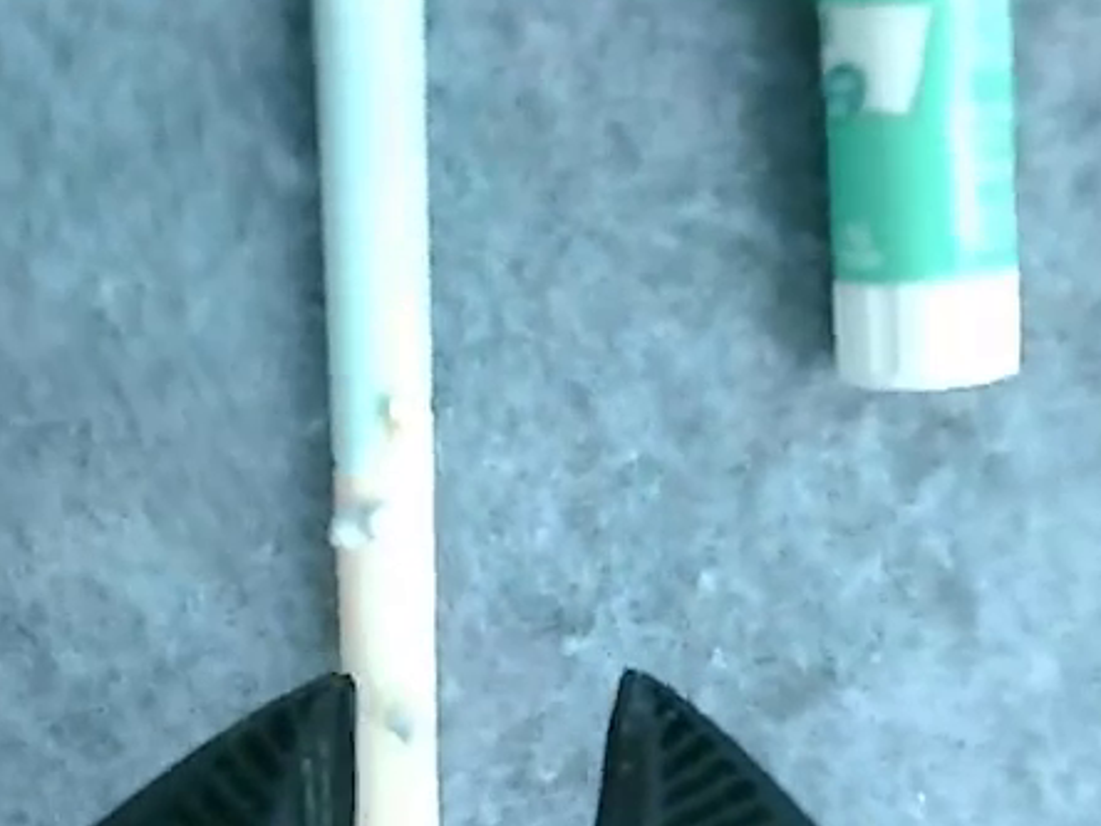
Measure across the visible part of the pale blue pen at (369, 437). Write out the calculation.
True span ≈ 1.3 cm
Opposite edges: (330, 438), (432, 436)
Span in pixels = √((432 − 330)² + (438 − 436)²) = 102 px
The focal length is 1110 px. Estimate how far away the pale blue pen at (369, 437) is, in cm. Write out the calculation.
Depth = focal length × true span / span in pixels = 1110 × 1.3 / 102 = 14.1 cm
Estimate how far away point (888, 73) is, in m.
0.120
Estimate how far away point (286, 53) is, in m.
0.131
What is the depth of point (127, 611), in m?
0.148
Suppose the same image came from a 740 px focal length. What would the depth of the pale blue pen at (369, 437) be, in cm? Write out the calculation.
Depth = focal length × true span / span in pixels = 740 × 1.3 / 102 = 9.4 cm
